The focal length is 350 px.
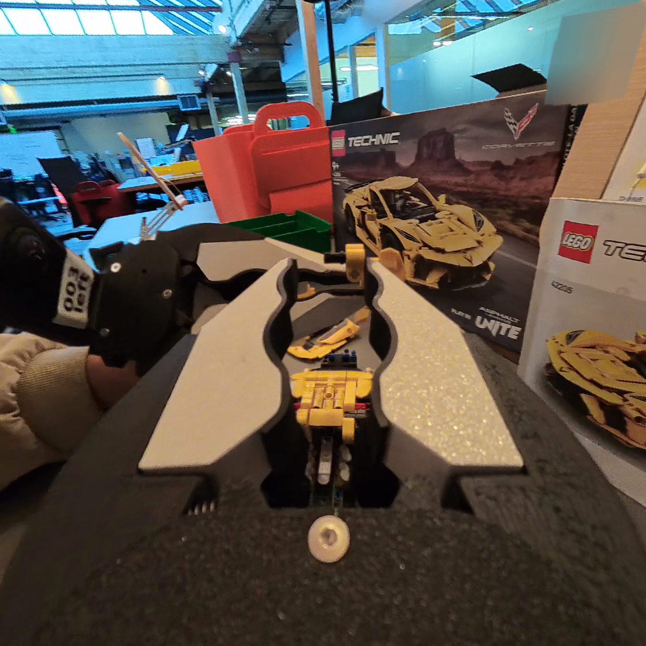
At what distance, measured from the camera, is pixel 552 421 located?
7.0 centimetres

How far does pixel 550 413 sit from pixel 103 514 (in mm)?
85

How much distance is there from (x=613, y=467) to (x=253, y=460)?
0.290 m

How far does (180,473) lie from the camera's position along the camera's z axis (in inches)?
2.57

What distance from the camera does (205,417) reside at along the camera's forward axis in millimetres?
74

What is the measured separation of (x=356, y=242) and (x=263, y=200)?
304mm

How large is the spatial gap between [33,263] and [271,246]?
10.6 centimetres

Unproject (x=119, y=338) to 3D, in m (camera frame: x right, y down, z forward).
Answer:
(-0.112, 0.008, 0.199)

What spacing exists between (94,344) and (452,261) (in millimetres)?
379

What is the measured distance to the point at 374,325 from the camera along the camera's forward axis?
0.343ft

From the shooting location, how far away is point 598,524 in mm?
56

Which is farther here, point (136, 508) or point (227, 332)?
point (227, 332)

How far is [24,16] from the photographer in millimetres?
4570

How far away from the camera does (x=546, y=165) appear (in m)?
0.300

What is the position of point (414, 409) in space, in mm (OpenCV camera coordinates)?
(20, 18, 74)

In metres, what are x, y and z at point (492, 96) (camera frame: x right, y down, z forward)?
(1.938, -2.602, 3.712)

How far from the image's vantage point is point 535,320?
0.275m

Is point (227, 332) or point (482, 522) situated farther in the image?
point (227, 332)

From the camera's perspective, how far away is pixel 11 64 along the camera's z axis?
473.3 cm

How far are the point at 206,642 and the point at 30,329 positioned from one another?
187 mm
